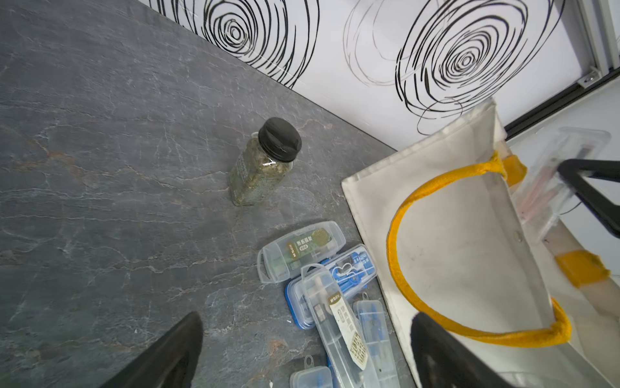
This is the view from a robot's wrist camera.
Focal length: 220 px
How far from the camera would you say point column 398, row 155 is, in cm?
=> 34.0
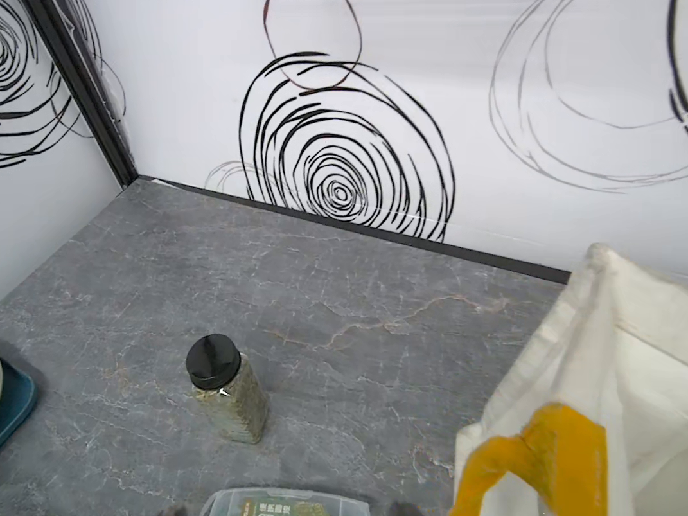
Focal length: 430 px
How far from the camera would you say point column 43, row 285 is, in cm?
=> 55.9
